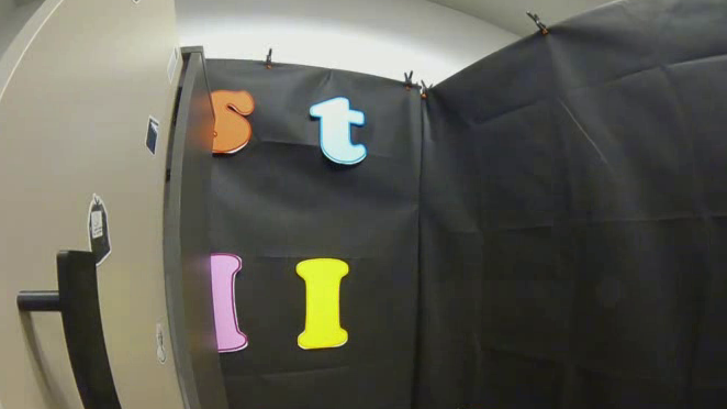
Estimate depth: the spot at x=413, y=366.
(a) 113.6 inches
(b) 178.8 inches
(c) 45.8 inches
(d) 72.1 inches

c

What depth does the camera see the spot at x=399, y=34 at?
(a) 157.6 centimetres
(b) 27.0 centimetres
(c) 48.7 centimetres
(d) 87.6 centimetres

a

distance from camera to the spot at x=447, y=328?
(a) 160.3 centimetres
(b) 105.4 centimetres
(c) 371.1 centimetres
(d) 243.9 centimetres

b

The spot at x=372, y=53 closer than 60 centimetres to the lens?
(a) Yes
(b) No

b

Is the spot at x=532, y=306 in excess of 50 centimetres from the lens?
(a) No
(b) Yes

b

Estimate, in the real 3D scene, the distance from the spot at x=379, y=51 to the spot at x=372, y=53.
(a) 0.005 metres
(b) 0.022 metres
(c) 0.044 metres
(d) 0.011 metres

c

